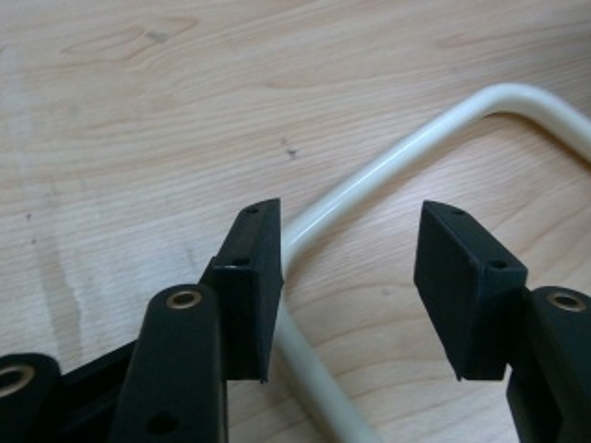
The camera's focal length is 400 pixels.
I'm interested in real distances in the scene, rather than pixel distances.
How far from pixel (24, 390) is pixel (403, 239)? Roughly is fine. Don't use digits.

Twelve centimetres

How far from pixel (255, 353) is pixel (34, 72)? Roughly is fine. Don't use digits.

Seventeen centimetres

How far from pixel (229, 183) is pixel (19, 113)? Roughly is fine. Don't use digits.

Nine centimetres

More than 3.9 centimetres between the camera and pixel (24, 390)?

Yes

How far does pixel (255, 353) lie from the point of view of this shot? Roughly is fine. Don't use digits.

Eight centimetres

